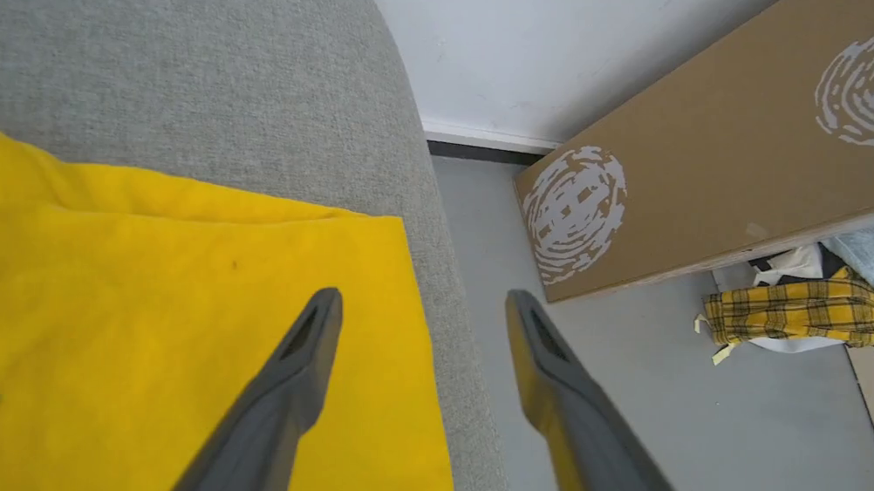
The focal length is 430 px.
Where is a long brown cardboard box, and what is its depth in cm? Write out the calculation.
Pixel: (740, 142)
Opposite edges: (739, 27), (800, 243)
Span in pixels = √((800 − 739)² + (243 − 27)²) = 224 px
Real span ≈ 25.4 cm
Distance = focal length × real span / span in pixels = 430 × 25.4 / 224 = 48.8 cm
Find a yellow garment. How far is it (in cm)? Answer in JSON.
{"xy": [128, 352], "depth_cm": 11.3}
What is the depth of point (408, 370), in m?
0.172
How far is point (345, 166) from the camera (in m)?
0.216
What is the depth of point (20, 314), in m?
0.101
